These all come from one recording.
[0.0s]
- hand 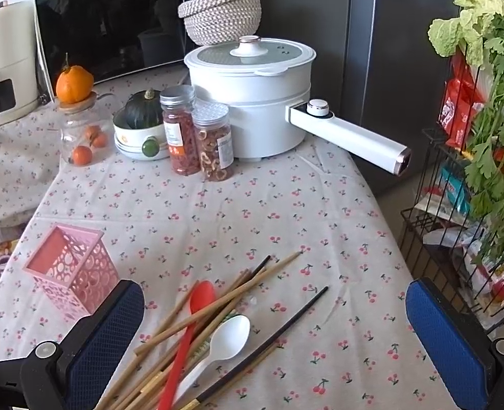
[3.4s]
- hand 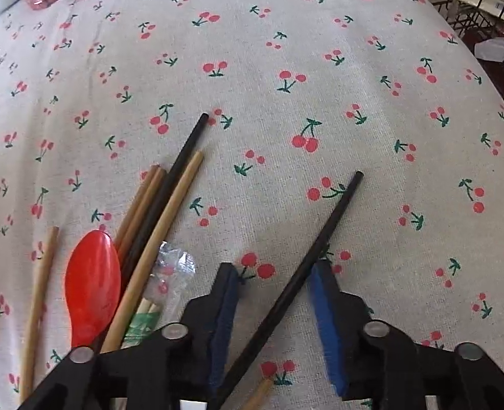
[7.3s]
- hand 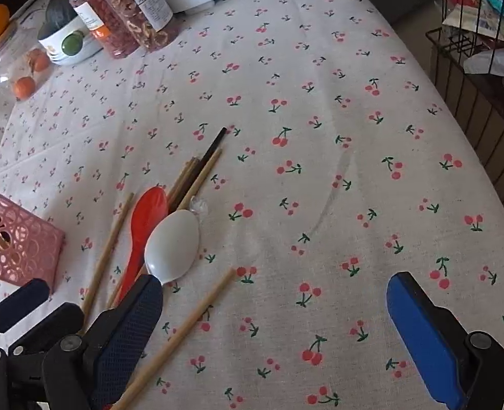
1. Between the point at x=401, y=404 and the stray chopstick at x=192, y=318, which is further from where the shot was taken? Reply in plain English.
The farther one is the stray chopstick at x=192, y=318.
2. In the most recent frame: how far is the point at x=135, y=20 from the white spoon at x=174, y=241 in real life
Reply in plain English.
My estimate is 26.6 centimetres.
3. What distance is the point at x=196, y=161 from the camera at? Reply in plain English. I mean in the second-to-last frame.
Its depth is about 14.4 centimetres.
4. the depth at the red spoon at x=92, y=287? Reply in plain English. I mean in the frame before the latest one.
Depth: 11.9 centimetres.
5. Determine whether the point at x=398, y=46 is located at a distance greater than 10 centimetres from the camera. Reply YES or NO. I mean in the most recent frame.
YES
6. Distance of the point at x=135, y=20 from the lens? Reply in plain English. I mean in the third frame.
Close to 30.3 centimetres.
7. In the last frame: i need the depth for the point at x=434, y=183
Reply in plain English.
That's 17.8 centimetres.
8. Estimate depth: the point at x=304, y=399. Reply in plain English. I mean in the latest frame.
15.3 centimetres or so.
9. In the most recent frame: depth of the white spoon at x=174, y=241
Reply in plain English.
21.3 centimetres from the camera.
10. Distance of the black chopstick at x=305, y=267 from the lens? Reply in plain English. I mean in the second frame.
Around 12.5 centimetres.
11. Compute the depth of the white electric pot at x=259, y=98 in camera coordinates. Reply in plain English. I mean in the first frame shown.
That's 47.4 centimetres.
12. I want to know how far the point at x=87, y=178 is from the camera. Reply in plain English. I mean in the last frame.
Maybe 29.4 centimetres.
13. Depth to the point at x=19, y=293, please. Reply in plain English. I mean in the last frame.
About 17.1 centimetres.
